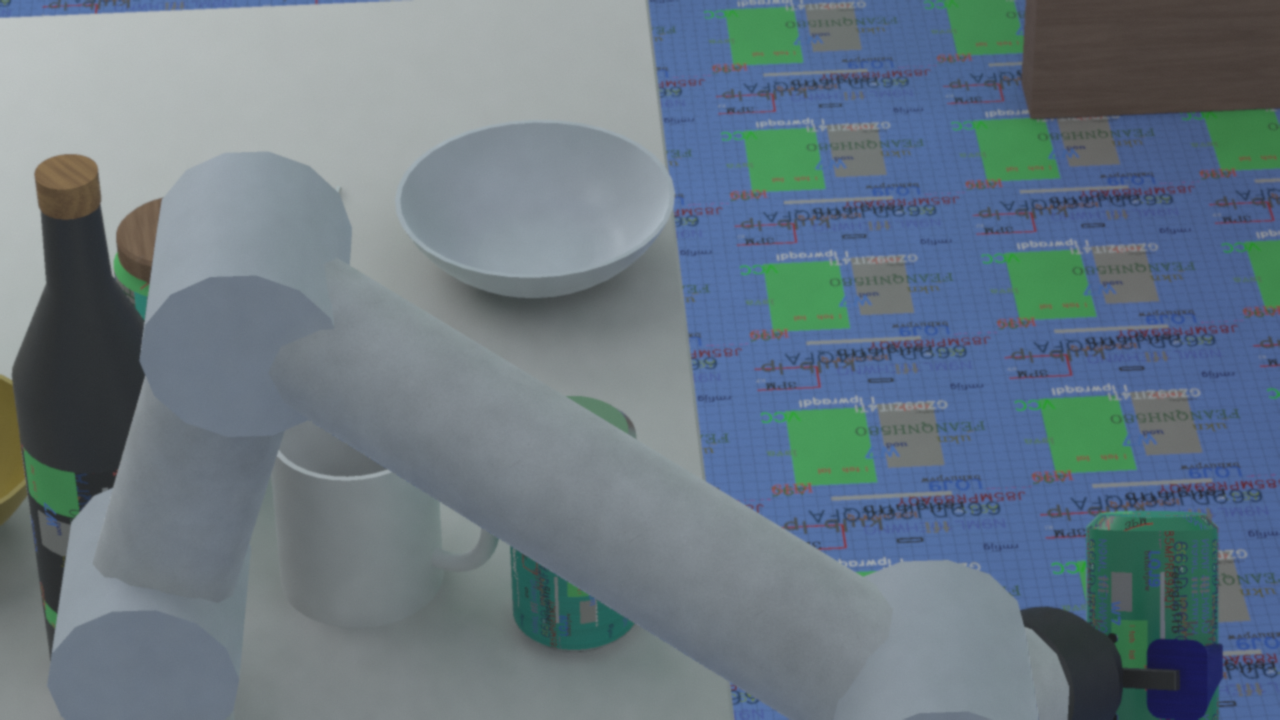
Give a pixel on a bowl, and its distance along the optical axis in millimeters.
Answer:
[535, 206], 2346 millimeters

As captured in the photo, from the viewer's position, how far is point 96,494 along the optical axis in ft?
6.30

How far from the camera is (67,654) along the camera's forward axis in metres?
1.77

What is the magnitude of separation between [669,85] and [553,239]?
1737mm

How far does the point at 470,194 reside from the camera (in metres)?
2.34

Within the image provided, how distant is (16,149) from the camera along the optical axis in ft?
7.92

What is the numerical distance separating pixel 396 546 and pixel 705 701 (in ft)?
0.58

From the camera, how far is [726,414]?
11.800 ft

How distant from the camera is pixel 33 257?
232.0 cm

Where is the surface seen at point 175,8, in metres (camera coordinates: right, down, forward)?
(-0.493, -0.373, 4.177)

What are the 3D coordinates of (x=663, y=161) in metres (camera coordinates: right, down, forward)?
(0.014, -0.121, 2.393)

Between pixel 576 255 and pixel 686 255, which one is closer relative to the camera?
pixel 576 255

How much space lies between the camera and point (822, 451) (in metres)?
3.55

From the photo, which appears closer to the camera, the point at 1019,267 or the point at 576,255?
the point at 576,255

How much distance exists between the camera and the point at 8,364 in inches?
88.01

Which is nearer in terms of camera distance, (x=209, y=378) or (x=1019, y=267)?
(x=209, y=378)

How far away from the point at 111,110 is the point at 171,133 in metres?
0.05

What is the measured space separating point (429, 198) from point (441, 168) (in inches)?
0.91
